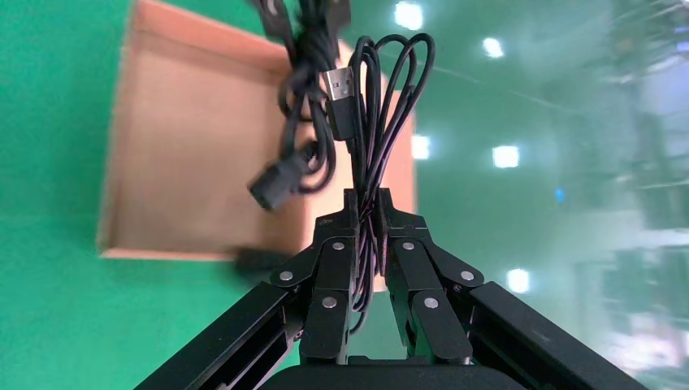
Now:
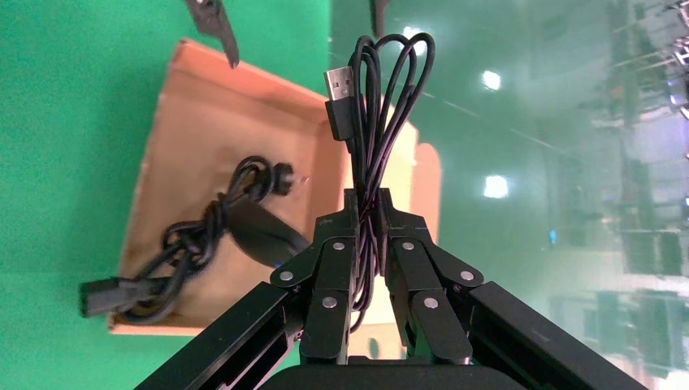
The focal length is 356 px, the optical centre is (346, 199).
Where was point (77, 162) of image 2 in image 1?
[53, 117]
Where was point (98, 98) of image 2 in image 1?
[68, 60]
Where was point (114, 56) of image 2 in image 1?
[79, 21]
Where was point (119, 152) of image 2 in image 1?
[92, 108]
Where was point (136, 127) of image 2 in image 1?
[106, 86]
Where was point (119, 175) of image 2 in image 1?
[94, 129]
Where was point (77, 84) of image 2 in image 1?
[47, 48]
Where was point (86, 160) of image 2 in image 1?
[61, 116]
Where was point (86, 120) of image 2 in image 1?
[58, 80]
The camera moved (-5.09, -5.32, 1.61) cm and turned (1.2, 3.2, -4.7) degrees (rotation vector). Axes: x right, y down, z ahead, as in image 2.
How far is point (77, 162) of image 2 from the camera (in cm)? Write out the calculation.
In image 1: (53, 117)
Lens distortion: small
Without the rotation = (53, 117) rotated by (-1.2, -3.2, 4.7) degrees = (28, 95)
Shift in y = 95 - 162 = -67 px
Pixels from centre = 95 - 199 = -104 px
Depth = (focal length * move down - pixels from centre * move ahead) / shift = (356 * (-5.32) - (-104) * 1.61) / (-67) = (-1893.92 - (-167.44)) / (-67) = -1726.48 / (-67) = 25.8 cm
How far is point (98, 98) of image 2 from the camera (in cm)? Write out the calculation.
In image 1: (68, 60)
Lens distortion: small
Without the rotation = (68, 60) rotated by (-1.2, -3.2, 4.7) degrees = (50, 38)
Shift in y = 38 - 98 = -60 px
Pixels from centre = 38 - 199 = -161 px
Depth = (focal length * move down - pixels from centre * move ahead) / shift = (356 * (-5.32) - (-161) * 1.61) / (-60) = (-1893.92 - (-259.21)) / (-60) = -1634.71 / (-60) = 27.2 cm
